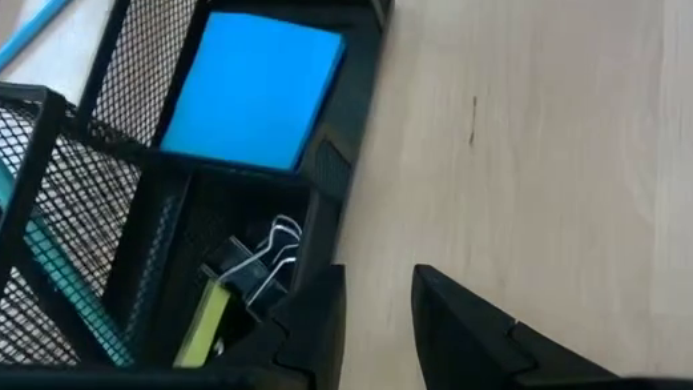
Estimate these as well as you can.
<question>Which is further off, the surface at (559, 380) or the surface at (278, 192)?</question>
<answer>The surface at (278, 192)</answer>
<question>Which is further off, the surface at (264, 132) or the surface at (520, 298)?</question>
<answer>The surface at (264, 132)</answer>
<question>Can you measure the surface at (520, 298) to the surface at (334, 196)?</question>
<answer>8.0 centimeters</answer>
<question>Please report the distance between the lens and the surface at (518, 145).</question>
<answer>17.5 centimeters</answer>
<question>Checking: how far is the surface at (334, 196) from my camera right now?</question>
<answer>17.2 centimeters</answer>
